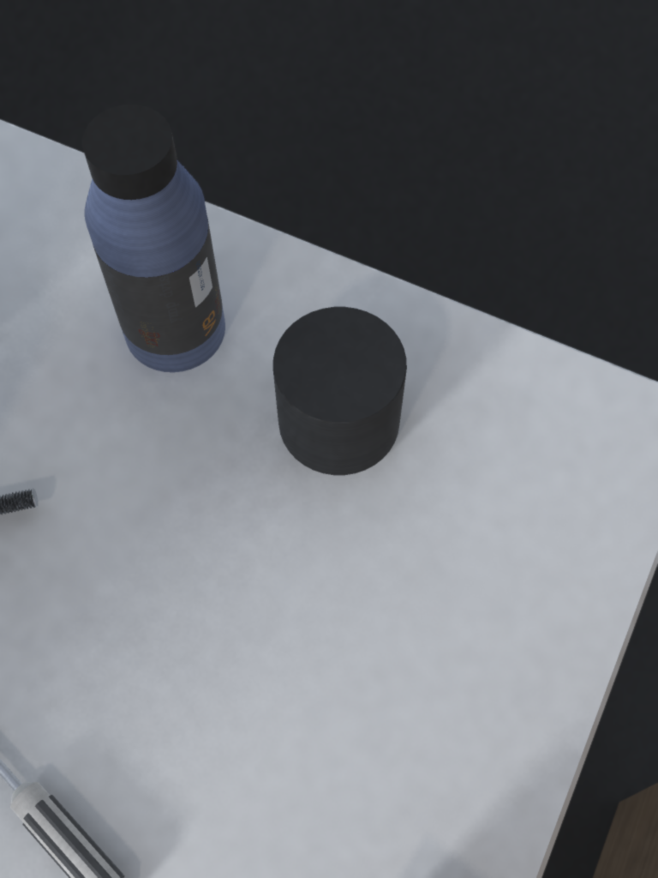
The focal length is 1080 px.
Seen from the camera, the point at 195,869 lies at a depth of 37.6 cm.
The distance from the camera to the cylinder located at 339,389 is 40.1 cm.
In this image, the depth of the point at 177,255 is roughly 38.9 cm.
Of the point at 639,405 and the point at 135,222, the more remote from the camera is the point at 639,405.
Measured point to point, the point at 195,869 and the cylinder located at 339,389 are 17.8 cm apart.
The camera's distance to the bottle located at 152,240 comes out to 37.9 cm.
In this image, the depth of the point at 27,496 is roughly 42.2 cm.
